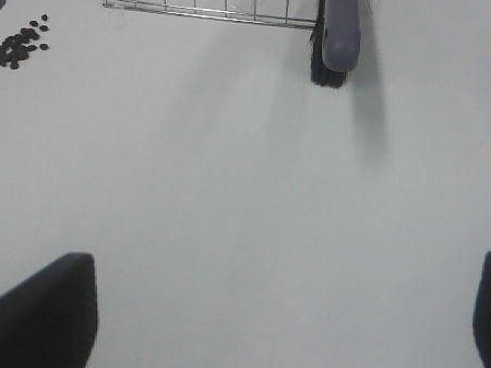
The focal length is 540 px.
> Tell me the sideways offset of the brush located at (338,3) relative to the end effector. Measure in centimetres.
4.8 to the right
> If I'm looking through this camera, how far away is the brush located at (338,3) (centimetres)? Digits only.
43.7
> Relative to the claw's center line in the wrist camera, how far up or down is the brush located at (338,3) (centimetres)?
2.4 up
